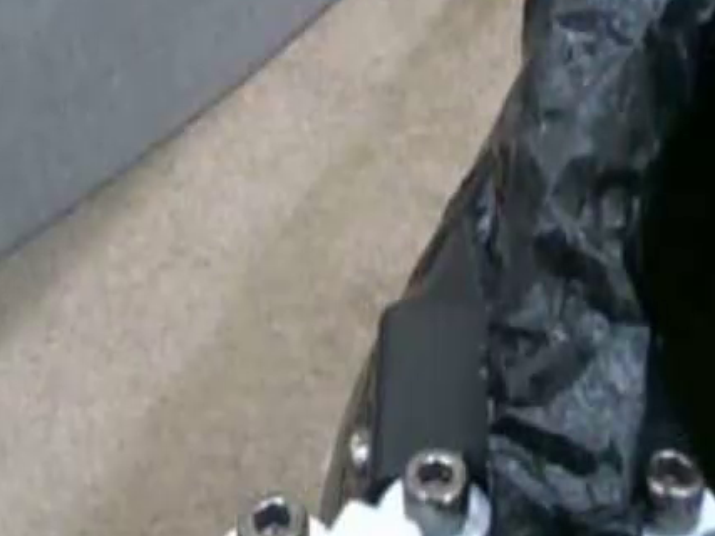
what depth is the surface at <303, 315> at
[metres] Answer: About 0.594 metres.
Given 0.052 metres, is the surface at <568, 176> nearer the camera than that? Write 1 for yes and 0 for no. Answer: 0
